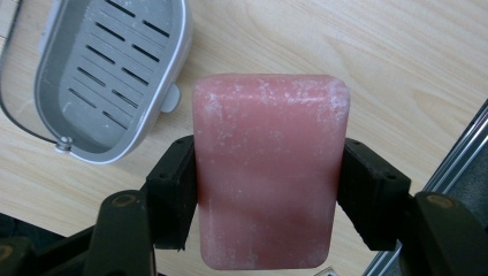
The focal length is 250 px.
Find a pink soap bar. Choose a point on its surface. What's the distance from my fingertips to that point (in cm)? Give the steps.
Where the fingertips would meet: pixel (263, 152), depth: about 11.2 cm
Pink soap bar: pixel (269, 117), depth: about 7.9 cm
Ahead = object depth - fingertip depth = 7.9 - 11.2 = -3.3 cm
Right of the fingertips: about -0.1 cm
Down from the fingertips: about -1.3 cm
Total distance = sqrt(ahead^2 + right^2 + down^2) = sqrt((-3.3)^2 + (-0.1)^2 + (-1.3)^2) = 3.5 cm
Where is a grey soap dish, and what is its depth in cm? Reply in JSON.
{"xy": [114, 46], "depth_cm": 16.3}
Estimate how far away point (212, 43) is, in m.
0.193
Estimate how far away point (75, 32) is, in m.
0.166
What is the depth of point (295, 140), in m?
0.081
